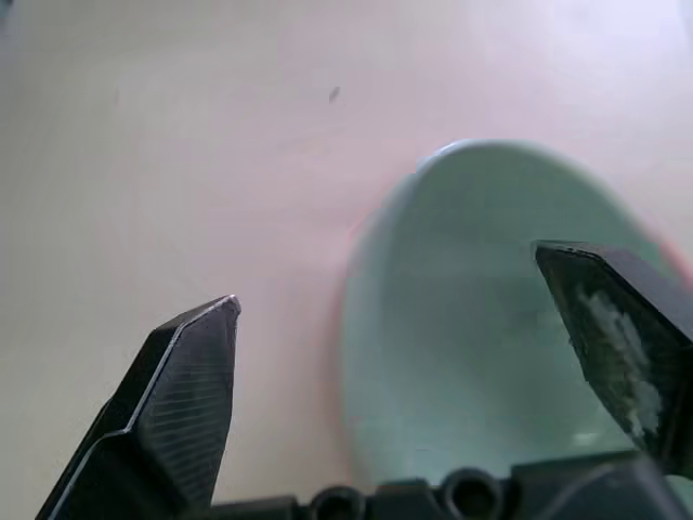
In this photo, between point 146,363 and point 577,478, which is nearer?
point 577,478

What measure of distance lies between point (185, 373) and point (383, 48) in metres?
0.186

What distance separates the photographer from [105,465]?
0.060m

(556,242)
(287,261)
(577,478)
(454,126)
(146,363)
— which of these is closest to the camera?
(577,478)

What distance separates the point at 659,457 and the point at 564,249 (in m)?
0.043

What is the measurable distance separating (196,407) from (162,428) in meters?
0.010

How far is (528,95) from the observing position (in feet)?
0.751

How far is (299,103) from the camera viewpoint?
18.1cm

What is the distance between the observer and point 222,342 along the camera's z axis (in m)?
0.092

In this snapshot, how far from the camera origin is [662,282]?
7.2 cm

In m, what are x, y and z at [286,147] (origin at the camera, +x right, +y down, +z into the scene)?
(-0.022, -0.045, 0.171)

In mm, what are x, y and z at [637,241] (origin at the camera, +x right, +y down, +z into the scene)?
(107, -7, 152)

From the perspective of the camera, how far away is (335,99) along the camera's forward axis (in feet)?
0.612

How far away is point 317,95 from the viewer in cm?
18.5

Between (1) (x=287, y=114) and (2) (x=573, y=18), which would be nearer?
(1) (x=287, y=114)

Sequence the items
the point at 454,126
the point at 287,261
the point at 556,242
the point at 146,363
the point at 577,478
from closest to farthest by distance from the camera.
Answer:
the point at 577,478, the point at 146,363, the point at 556,242, the point at 287,261, the point at 454,126

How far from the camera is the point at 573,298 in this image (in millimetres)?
88

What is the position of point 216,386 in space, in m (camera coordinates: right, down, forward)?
(-0.025, 0.025, 0.085)

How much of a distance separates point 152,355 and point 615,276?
0.268ft

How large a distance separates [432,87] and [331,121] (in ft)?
0.200

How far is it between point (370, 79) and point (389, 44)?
2.7 centimetres

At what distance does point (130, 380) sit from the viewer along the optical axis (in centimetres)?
6.8

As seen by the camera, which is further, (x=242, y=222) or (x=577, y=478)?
(x=242, y=222)
